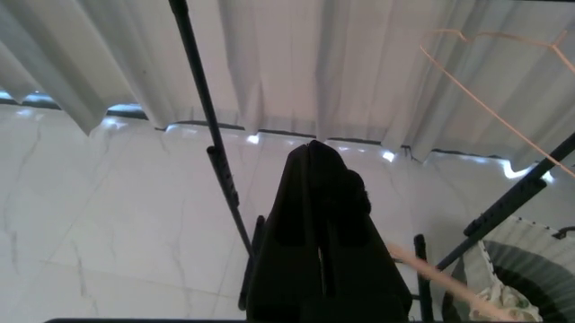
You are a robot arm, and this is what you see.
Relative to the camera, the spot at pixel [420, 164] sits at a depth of 1564 millimetres.
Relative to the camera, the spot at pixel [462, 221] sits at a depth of 1368 millimetres.
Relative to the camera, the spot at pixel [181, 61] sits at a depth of 1434 millimetres.
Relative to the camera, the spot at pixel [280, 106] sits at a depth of 1597 millimetres.
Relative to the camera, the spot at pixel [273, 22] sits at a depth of 1192 millimetres.
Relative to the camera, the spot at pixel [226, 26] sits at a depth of 1204 millimetres.
